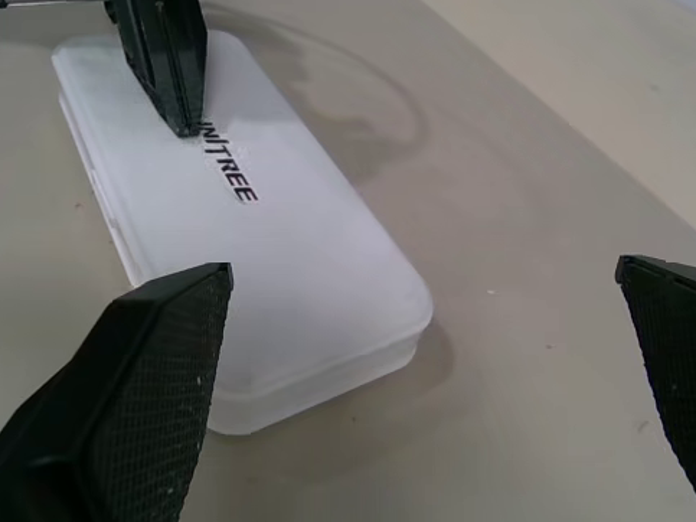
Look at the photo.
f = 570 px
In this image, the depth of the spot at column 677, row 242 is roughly 25.5 cm.
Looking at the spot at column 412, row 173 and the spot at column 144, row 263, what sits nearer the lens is the spot at column 144, row 263.
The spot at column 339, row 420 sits 16.1 cm from the camera.
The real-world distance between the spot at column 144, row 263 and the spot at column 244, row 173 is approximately 5.1 cm.
